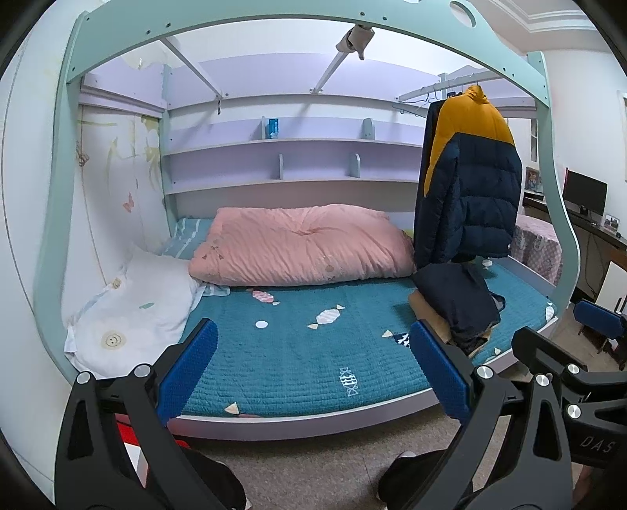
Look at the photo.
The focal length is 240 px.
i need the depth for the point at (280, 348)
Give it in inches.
~26.9 in

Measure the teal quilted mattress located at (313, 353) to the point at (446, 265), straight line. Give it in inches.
~21.0 in

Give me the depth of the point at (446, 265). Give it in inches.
~29.4 in

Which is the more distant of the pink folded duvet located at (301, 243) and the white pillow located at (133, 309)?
the pink folded duvet

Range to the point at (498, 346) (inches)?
~23.1 in

